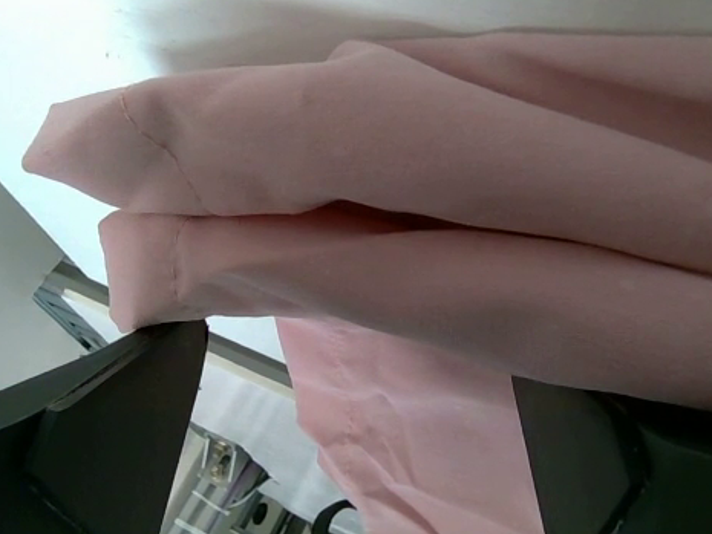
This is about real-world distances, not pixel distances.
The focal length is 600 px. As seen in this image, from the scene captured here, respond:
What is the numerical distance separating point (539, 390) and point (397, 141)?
64mm

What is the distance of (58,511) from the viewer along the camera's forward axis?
88 mm

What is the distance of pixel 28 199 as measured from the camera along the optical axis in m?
0.264

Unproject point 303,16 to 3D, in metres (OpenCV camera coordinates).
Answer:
(-0.009, -0.043, 0.103)

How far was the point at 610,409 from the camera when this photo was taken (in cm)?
8.5

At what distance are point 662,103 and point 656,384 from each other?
3.8cm

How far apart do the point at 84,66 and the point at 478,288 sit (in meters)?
0.118

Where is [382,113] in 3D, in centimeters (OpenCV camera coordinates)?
(0.4, -2.3, 8.8)

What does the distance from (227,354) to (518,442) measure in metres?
0.176

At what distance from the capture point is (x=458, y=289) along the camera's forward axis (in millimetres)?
91

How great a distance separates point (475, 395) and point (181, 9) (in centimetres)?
11.9

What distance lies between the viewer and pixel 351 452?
0.214 m

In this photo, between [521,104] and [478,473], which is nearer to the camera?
[521,104]

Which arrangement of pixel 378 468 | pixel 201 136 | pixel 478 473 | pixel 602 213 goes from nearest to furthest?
pixel 602 213
pixel 201 136
pixel 478 473
pixel 378 468

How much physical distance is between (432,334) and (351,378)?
10.0cm

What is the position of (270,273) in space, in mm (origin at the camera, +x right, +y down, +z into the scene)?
(-15, 1, 108)

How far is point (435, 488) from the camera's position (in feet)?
0.655

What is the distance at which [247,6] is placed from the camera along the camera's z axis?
4.24 inches

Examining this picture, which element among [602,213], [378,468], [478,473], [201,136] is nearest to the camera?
[602,213]

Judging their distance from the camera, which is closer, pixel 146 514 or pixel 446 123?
pixel 446 123

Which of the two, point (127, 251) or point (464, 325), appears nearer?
point (464, 325)

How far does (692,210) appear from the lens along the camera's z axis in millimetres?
76

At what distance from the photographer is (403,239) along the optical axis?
0.322 feet
